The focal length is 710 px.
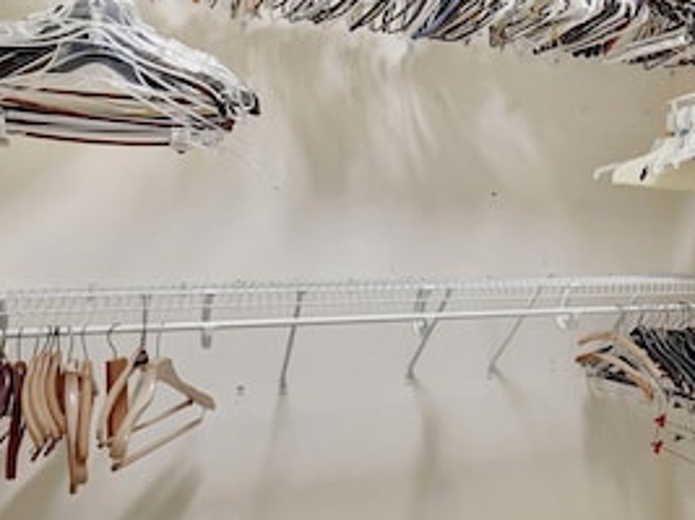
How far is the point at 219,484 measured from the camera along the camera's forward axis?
7.38 feet

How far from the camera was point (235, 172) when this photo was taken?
2242 millimetres

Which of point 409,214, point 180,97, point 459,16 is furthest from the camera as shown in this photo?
point 409,214

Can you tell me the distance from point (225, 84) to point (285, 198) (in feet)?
3.35

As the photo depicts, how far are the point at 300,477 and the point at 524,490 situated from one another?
0.83 m

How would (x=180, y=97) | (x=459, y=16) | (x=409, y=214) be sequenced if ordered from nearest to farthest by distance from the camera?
1. (x=180, y=97)
2. (x=459, y=16)
3. (x=409, y=214)

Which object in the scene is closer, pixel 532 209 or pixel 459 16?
pixel 459 16

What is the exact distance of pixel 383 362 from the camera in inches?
94.0

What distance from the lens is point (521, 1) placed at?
1.97 meters

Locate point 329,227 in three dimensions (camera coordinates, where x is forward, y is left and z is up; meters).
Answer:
(2.32, 0.04, 0.10)

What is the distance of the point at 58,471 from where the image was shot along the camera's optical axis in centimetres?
214

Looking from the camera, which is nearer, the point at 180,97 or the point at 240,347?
the point at 180,97

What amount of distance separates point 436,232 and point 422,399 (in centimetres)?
57

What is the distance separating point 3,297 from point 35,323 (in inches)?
8.6

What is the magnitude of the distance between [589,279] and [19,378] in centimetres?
163

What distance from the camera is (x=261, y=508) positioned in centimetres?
228

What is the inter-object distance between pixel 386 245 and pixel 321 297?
285 mm

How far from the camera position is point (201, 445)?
224 centimetres

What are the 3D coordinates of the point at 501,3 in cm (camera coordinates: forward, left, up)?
(197, -44, 72)

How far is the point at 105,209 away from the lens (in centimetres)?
215

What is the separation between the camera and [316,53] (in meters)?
2.29

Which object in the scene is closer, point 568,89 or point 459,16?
point 459,16

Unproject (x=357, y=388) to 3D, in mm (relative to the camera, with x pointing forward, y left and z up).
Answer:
(2365, -49, -426)
